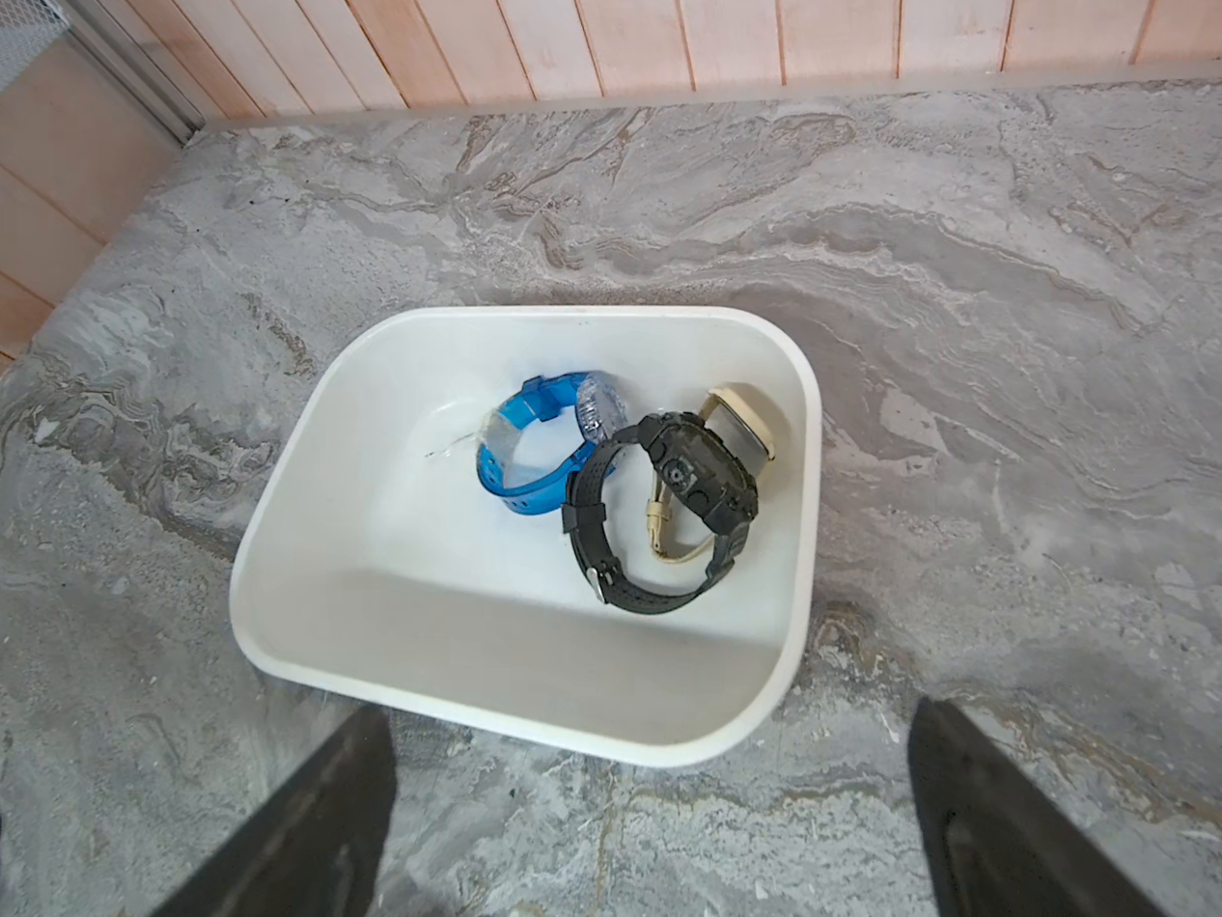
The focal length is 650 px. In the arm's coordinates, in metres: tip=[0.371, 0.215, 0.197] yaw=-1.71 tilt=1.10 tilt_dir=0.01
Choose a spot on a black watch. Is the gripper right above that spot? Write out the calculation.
Black watch: at (707, 479)
Spot straight below the gripper: (800, 817)
Gap right in the image ≈ -0.017 m
Gap up in the image ≈ 0.100 m
Image right, in the arm's axes = (cos(yaw), sin(yaw)) = (cos(-1.71), sin(-1.71)) = (-0.139, -0.990)
Image up, in the arm's axes = (-sin(yaw), cos(yaw)) = (0.990, -0.139)
Move = gap right × image right + gap up × image up = -0.017 × (-0.139, -0.990) + 0.100 × (0.990, -0.139) = (0.101, 0.003) m
Target = tip + move = (0.371, 0.215) + (0.101, 0.003) = (0.472, 0.218) m
Distance to move = √(0.101² + 0.003²) = 0.101 m
Lined up (within 0.02 m)? 0.101 ≥ 0.02, so no
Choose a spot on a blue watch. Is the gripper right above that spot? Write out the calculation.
Blue watch: at (545, 398)
Spot straight below the gripper: (800, 817)
Gap right in the image ≈ -0.109 m
Gap up in the image ≈ 0.173 m
Image right, in the arm's axes = (cos(yaw), sin(yaw)) = (cos(-1.71), sin(-1.71)) = (-0.139, -0.990)
Image up, in the arm's axes = (-sin(yaw), cos(yaw)) = (0.990, -0.139)
Move = gap right × image right + gap up × image up = -0.109 × (-0.139, -0.990) + 0.173 × (0.990, -0.139) = (0.186, 0.084) m
Target = tip + move = (0.371, 0.215) + (0.186, 0.084) = (0.557, 0.299) m
Distance to move = √(0.186² + 0.084²) = 0.204 m
Lined up (within 0.02 m)? 0.204 ≥ 0.02, so no
